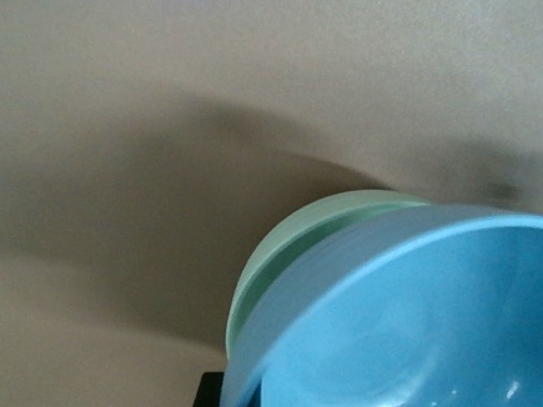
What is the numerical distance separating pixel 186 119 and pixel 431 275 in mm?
127

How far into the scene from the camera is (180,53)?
21.4 cm

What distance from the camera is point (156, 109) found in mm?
222

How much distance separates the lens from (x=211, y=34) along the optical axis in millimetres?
212

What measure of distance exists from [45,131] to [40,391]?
162 millimetres

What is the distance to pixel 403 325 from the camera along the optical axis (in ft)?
0.630

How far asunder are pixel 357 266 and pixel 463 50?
157mm

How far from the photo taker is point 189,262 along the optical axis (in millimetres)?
257

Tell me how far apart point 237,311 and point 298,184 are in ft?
0.247

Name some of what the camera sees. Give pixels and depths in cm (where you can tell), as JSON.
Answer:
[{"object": "blue bowl", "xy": [457, 356], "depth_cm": 19.4}, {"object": "green bowl", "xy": [290, 250]}]

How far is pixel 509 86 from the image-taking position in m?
0.240

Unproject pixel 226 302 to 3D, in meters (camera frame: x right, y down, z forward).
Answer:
(-0.026, 0.056, 0.271)

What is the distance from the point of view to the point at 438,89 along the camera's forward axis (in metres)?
0.236

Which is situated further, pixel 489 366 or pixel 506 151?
pixel 506 151

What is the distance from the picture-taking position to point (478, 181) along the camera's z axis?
0.260 metres

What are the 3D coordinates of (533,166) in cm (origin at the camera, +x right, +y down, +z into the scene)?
(13.9, -1.9, 26.0)

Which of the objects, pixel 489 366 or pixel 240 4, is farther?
pixel 240 4

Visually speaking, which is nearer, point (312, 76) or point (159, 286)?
point (312, 76)
